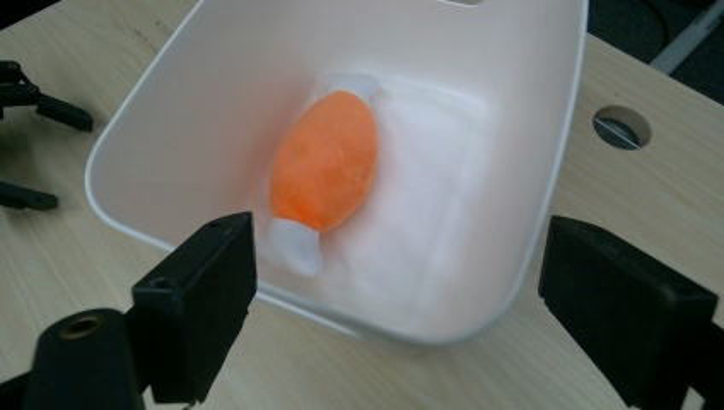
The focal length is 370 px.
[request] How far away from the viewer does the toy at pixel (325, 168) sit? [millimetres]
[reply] 263 millimetres
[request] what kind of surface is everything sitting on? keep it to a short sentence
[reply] it's a light wood-look table.
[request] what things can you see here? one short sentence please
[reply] there's a white bin with an orange and white plush toy in it, plus some black gripper parts around the edges.
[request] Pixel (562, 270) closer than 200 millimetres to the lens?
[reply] Yes
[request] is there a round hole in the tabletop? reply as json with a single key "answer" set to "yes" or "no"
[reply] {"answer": "yes"}
